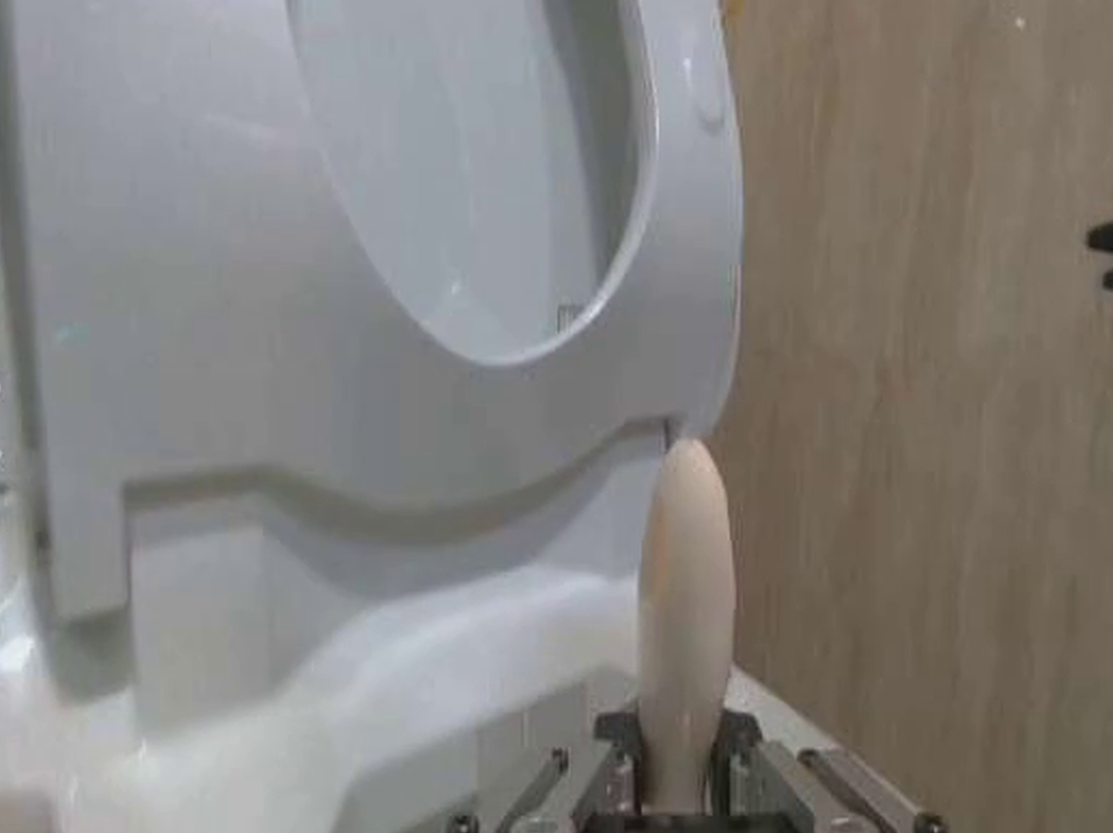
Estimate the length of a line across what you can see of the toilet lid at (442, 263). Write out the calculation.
Real span ≈ 36.5 cm
Edge pixels: (7, 307), (740, 234)
Span in the image = √((740 − 7)² + (307 − 234)²) = 737 px
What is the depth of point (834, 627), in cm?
80.3
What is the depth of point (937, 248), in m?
0.689
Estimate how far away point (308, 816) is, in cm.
31.0
